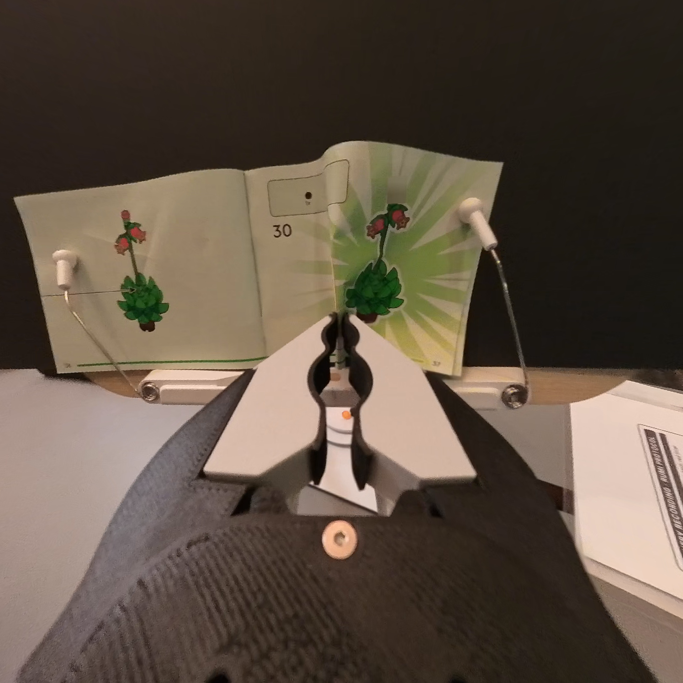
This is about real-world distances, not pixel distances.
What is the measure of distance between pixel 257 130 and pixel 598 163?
149mm

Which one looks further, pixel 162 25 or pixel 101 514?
pixel 101 514

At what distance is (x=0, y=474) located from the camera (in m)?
0.288

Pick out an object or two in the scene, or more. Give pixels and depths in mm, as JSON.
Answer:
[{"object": "instruction booklet", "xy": [155, 273], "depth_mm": 159}]

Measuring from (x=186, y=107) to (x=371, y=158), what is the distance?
94mm

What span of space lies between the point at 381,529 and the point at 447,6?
0.593 feet

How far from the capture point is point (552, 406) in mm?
294

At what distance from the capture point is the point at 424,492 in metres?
0.061

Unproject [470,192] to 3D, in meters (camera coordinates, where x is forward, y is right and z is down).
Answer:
(0.127, 0.057, -0.066)

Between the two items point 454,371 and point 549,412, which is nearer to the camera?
point 454,371

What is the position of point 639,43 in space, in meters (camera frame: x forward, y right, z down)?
(0.109, 0.113, -0.113)

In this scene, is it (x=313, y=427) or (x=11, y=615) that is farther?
(x=11, y=615)

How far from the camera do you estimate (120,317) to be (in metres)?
0.168

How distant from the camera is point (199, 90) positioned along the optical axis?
0.134m

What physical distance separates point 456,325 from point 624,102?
10.7 cm

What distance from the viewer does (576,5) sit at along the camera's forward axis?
0.108 m

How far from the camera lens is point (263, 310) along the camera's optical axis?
5.98 inches

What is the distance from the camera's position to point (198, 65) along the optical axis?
0.429 ft
